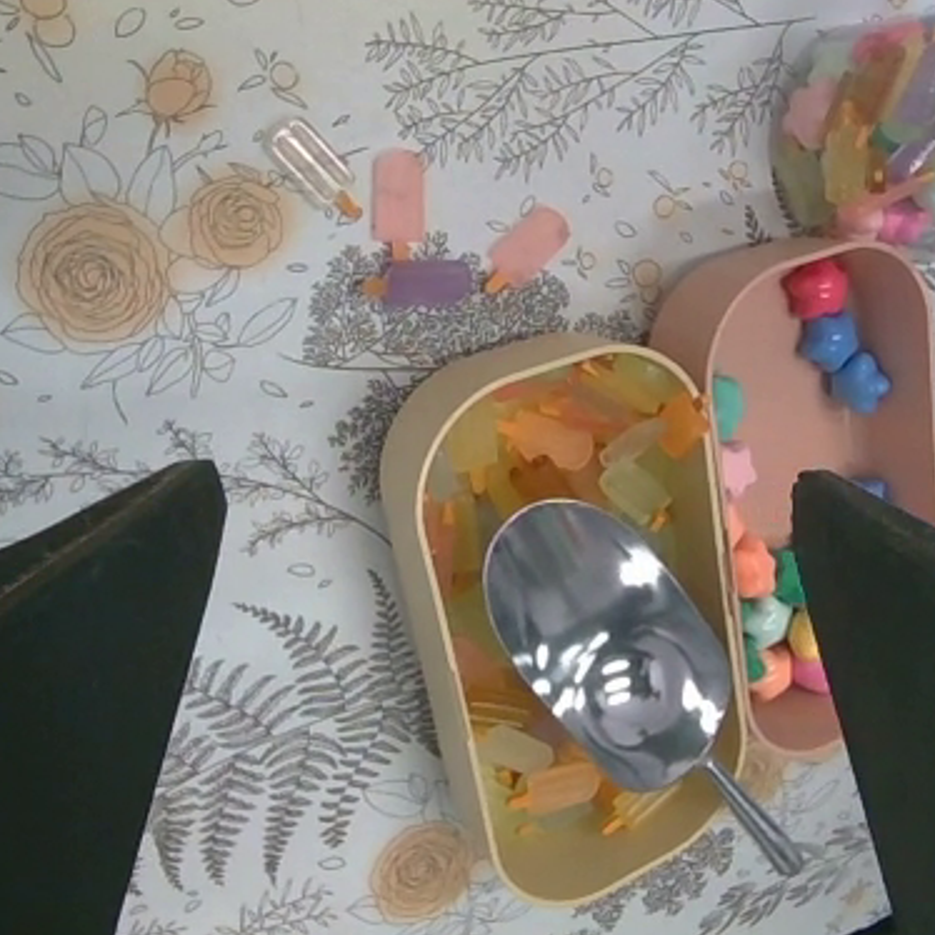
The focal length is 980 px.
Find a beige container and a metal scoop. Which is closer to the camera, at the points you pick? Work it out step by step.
Beige container: at (551, 868), depth: about 33.4 cm
Metal scoop: at (591, 613), depth: about 29.7 cm
Comparison: 29.7 < 33.4
Closer: metal scoop
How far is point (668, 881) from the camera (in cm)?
40.6
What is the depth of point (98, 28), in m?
0.257
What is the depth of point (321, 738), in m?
0.324
